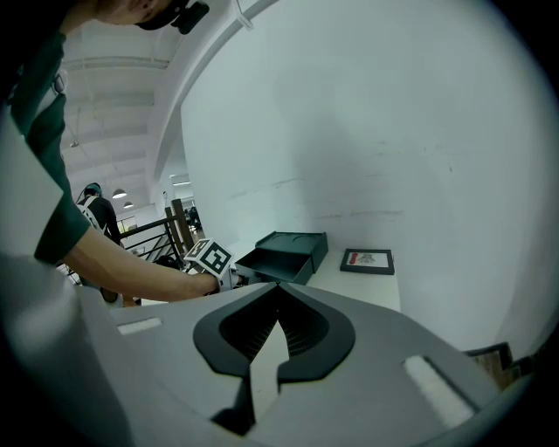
Less than 29 in from the camera: is that where the surface at x=342, y=153 is? (yes/no)
Yes

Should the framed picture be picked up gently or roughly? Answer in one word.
Gently

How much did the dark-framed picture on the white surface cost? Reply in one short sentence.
I can't tell its price from the photo.

camera to the box at pixel x=293, y=245 distance pls
17.8 in

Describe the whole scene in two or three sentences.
A wide-angle view from a gripper looks toward a white surface against a pale wall, with an open dark green box and a dark-framed picture on it. On the left, a person in a green top reaches forward near a cube with a black-and-white marker pattern. Another person and a dark railing can be seen in the background.

From the box at pixel x=293, y=245, how far is the surface at x=342, y=153?
13.6 in

The surface at x=195, y=144 and the surface at x=285, y=223: which one is nearer to the camera?
The surface at x=285, y=223

